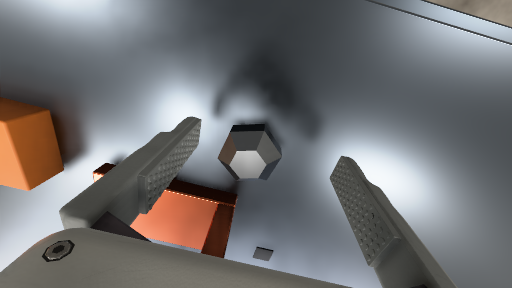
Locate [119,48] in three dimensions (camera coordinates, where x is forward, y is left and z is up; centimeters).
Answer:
(14.9, 10.5, 7.4)

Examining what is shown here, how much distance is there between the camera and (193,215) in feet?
0.65

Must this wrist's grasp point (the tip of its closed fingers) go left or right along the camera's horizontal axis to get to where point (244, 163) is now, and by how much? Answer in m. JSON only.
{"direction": "left", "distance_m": 0.019}

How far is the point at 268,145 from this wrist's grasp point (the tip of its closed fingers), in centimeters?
1.1

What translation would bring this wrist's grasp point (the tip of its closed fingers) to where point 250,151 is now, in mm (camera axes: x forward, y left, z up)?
(4, 14, -1)

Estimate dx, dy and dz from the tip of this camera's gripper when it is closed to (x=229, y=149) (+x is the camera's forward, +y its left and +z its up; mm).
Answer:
(11, 31, 0)

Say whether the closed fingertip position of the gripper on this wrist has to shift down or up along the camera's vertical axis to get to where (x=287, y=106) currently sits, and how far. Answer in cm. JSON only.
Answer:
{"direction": "up", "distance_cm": 3.6}

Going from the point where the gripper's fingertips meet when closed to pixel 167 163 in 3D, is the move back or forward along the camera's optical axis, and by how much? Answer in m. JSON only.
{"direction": "back", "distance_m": 0.050}

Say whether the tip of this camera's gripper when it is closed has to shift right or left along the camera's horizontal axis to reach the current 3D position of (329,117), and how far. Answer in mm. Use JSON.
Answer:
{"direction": "right", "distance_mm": 52}

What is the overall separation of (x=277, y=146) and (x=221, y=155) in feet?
0.16

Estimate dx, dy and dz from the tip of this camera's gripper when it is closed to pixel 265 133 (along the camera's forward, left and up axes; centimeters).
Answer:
(0.9, 0.2, 1.3)

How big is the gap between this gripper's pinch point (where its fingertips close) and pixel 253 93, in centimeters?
4.9

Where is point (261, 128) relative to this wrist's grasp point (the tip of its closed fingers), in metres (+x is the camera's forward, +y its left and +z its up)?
(0.013, 0.005, 0.017)

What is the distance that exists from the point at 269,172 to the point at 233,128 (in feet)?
0.16

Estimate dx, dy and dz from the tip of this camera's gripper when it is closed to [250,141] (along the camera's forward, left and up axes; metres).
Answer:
(0.006, 0.014, 0.007)

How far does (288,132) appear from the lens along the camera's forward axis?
17.1 centimetres

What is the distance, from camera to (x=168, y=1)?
134 mm

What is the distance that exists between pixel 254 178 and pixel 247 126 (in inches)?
1.75

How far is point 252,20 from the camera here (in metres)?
0.14

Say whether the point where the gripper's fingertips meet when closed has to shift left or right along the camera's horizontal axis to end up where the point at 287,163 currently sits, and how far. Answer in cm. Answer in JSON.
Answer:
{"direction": "right", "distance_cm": 2.0}
